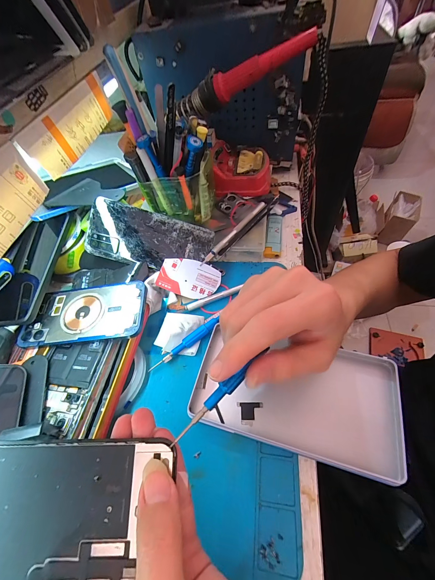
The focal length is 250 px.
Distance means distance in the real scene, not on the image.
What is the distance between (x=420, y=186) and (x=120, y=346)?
2323mm

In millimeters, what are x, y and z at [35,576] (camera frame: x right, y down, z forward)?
(-96, 152, 132)

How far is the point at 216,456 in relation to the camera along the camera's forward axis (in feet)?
0.717

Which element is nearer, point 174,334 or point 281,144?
point 174,334

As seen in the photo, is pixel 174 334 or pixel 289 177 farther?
pixel 289 177

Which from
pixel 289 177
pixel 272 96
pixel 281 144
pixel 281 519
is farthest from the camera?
pixel 289 177

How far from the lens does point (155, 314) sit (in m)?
0.306

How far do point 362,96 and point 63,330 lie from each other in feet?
2.404

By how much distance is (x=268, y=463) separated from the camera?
0.692ft

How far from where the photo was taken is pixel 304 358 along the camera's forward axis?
0.169 m

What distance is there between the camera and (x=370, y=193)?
5.425 feet

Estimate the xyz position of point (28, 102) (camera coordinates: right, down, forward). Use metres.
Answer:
(-0.161, -0.160, 0.212)

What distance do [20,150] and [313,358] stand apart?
0.935 ft

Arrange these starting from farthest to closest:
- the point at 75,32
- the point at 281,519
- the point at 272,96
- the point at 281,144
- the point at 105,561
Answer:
the point at 281,144, the point at 272,96, the point at 75,32, the point at 281,519, the point at 105,561

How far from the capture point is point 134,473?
0.148 meters

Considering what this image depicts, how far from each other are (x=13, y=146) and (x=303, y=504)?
368mm

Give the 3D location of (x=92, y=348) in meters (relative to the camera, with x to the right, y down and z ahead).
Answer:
(-0.134, 0.062, 0.268)

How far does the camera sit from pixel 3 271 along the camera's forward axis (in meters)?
0.289

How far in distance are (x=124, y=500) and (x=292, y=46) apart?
0.411 metres

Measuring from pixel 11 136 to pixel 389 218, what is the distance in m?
1.571

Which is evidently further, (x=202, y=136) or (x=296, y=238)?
(x=296, y=238)

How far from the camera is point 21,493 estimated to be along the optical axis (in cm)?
14.5

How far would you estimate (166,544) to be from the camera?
0.387 feet
